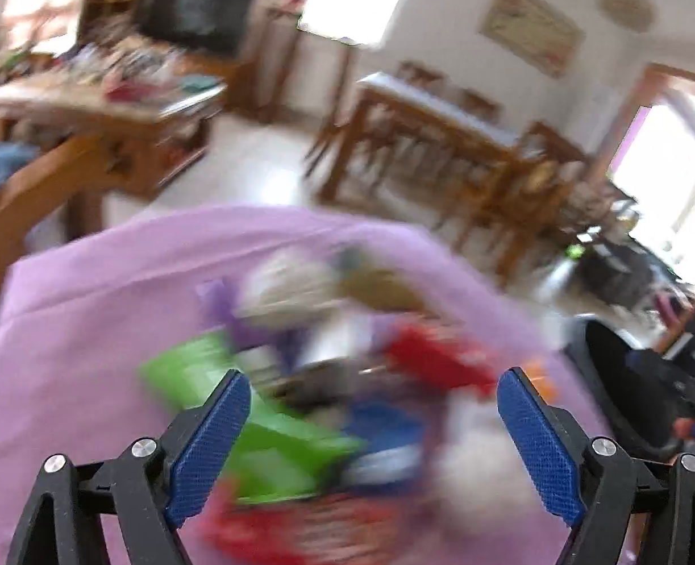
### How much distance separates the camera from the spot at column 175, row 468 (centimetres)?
Roughly 6.5 cm.

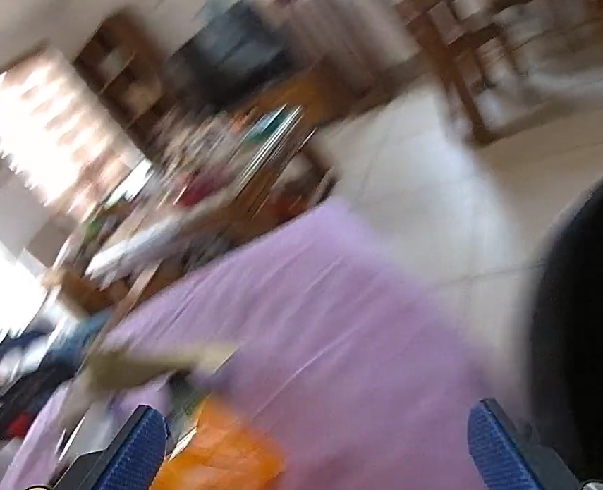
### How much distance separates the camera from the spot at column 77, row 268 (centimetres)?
Roughly 315.6 cm.

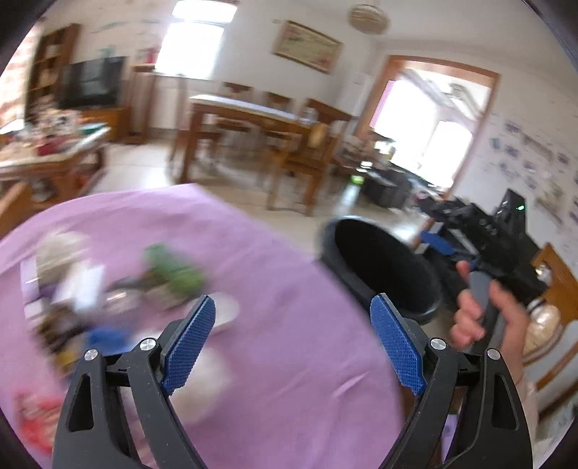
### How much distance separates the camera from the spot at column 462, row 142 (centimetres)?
Roughly 338.2 cm.

